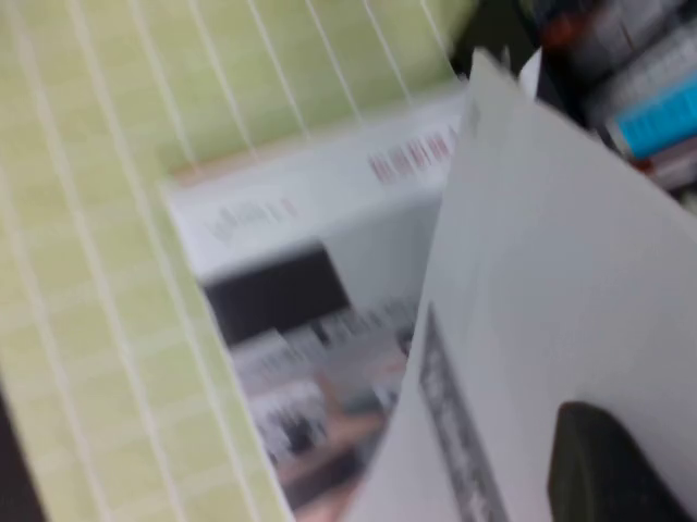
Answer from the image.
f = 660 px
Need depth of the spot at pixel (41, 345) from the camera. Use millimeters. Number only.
413

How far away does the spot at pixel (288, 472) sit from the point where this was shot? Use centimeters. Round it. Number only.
38

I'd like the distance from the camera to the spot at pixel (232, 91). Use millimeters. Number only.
457

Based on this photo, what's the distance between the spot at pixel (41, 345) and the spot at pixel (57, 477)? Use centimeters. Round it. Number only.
8

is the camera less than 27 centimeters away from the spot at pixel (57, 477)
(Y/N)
N

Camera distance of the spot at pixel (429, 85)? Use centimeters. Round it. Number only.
47

